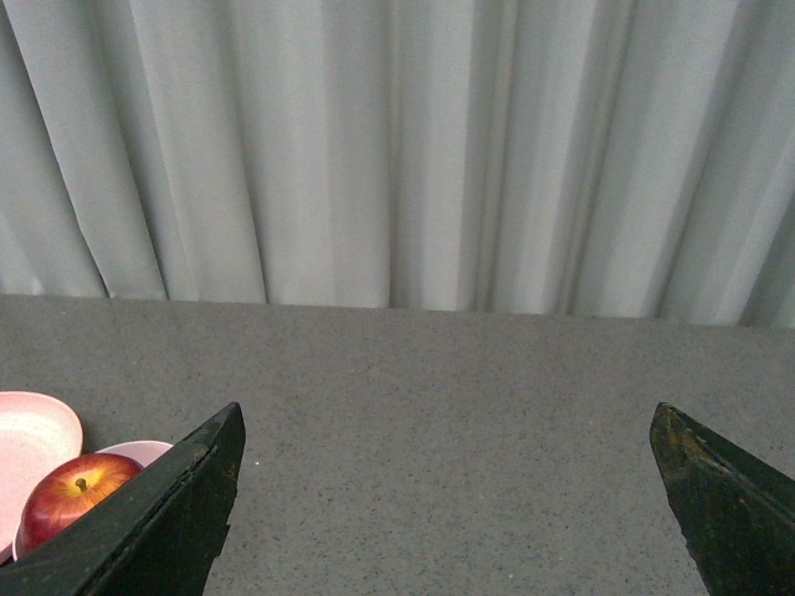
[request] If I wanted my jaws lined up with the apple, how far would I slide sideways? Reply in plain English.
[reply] Compared with the fingertips, the apple sits off to the side by 212 mm left.
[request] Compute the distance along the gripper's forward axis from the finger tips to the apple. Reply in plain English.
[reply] The forward distance from the fingertips along the approach axis to the apple is 146 mm.
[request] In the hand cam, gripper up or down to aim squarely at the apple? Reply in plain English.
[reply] Pointing the TCP at the apple means moving it in the image down.
